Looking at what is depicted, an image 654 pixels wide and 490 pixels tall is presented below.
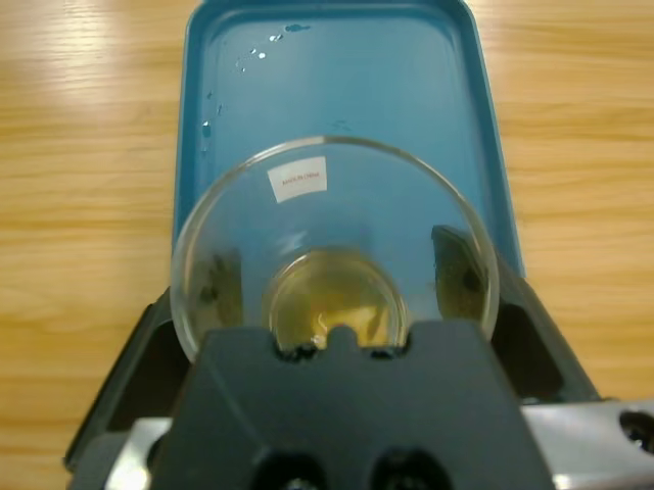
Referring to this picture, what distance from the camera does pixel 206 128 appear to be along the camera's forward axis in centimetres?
17.2

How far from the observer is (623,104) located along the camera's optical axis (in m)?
0.181

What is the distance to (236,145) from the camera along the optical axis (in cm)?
17.0

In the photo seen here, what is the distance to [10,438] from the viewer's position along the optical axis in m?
0.138

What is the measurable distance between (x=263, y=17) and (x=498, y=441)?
9.46 inches

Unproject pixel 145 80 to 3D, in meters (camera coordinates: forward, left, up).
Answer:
(0.180, 0.113, 0.111)

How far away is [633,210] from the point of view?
16.6 centimetres

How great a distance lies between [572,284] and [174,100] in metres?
0.244

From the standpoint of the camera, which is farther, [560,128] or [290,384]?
[560,128]

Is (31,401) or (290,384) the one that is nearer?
(290,384)

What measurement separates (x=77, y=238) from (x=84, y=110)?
0.260 ft

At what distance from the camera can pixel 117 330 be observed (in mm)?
150

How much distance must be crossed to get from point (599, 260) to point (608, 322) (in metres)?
0.032

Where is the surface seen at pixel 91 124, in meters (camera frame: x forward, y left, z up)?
(0.173, 0.140, 0.082)

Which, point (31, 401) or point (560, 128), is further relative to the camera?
point (560, 128)

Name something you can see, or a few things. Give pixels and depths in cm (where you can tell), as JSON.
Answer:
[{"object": "clear glass cup", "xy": [332, 246]}, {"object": "coffee", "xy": [332, 301]}, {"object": "teal tray", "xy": [336, 83], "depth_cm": 17.9}]

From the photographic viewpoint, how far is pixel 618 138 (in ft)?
0.576

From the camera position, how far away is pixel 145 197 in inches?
6.47
